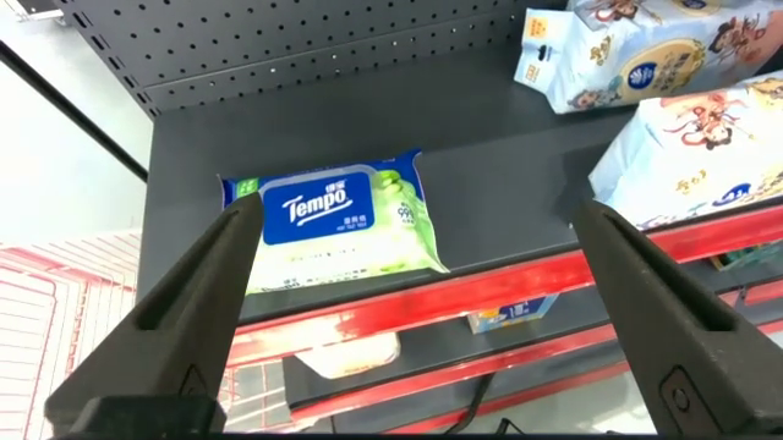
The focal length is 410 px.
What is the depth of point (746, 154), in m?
0.29
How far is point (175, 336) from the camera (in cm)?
7.6
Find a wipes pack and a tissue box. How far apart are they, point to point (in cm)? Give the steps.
Wipes pack: at (616, 53), depth ~ 38.0 cm
Tissue box: at (689, 165), depth ~ 29.6 cm
Offset across the image ~ 11.9 cm
Depth offset = 38.0 - 29.6 = 8.4 cm
Distance = sqrt(offset across the image**2 + depth offset**2) = sqrt(11.9**2 + 8.4**2) = 14.6 cm
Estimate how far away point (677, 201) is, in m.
0.33
